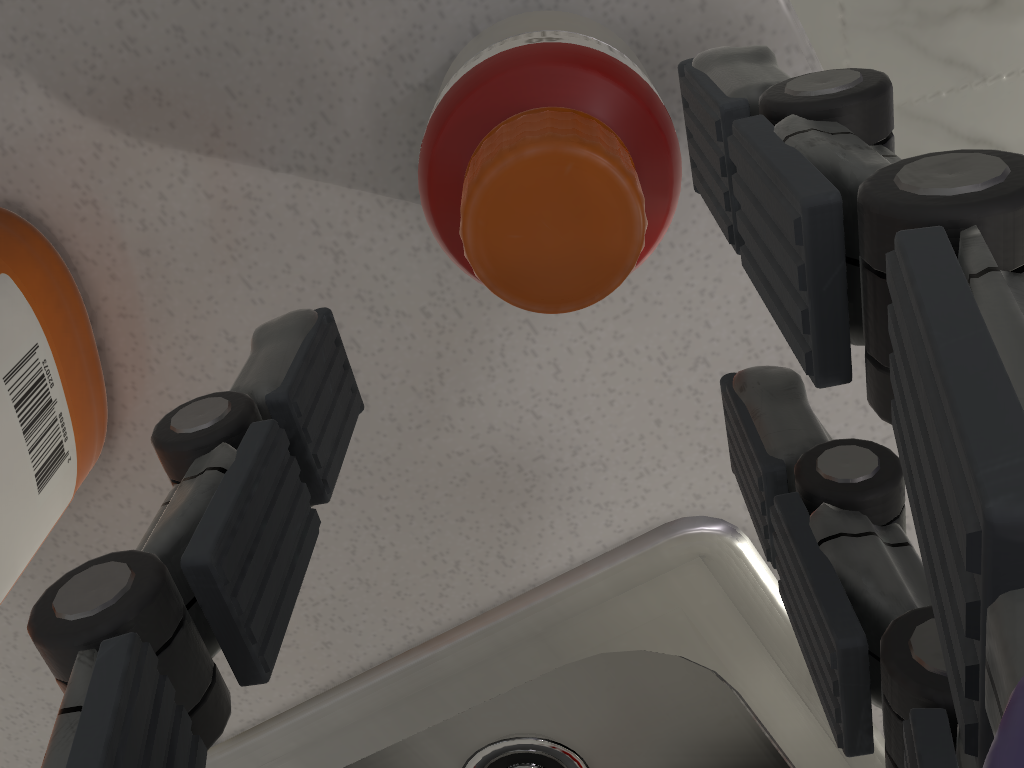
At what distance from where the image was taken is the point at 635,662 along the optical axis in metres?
0.606

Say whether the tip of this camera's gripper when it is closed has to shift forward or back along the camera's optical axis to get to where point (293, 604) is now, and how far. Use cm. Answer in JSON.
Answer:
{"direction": "back", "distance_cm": 2.1}

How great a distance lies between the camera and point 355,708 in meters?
0.382

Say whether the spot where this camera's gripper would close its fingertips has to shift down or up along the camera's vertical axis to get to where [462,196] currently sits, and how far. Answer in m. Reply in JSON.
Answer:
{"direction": "up", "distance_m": 0.039}

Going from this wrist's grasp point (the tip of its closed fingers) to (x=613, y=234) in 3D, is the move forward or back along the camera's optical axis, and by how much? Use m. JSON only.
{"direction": "forward", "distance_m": 0.051}

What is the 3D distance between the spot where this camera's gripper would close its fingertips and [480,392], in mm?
169

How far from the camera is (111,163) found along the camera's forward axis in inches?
10.99

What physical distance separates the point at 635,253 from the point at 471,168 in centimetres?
3.9

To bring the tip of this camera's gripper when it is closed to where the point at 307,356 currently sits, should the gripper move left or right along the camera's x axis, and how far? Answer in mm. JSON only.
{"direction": "left", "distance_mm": 33}

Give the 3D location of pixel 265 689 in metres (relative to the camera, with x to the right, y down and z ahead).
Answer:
(-0.098, 0.121, 0.383)

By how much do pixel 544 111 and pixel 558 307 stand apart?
0.137 ft

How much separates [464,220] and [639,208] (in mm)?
36

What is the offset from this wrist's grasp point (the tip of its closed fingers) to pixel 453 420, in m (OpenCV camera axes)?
(-0.021, 0.013, 0.174)

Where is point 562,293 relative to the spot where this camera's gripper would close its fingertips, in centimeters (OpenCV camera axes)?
(0.9, -1.8, 5.7)

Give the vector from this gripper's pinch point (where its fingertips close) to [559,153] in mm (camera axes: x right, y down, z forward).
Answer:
(8, -44, 42)

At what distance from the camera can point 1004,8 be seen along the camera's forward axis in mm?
1108

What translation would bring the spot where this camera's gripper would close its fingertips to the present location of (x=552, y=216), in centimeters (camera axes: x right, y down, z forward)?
(0.6, -3.3, 4.9)

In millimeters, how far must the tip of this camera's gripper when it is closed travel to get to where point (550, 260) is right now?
59

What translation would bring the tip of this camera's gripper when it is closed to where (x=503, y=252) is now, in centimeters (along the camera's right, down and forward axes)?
(-0.4, -2.6, 5.3)

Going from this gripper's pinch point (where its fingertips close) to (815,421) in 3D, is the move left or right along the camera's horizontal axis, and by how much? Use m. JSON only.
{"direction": "right", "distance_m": 0.046}
